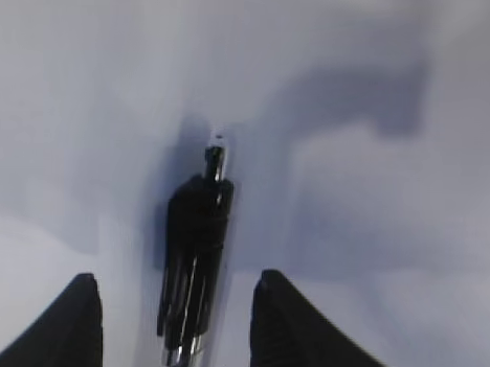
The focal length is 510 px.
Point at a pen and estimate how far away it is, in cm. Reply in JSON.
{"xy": [199, 208], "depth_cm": 12.8}
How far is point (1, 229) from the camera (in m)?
0.141
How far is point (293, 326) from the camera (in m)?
0.090
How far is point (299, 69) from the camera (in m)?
0.125
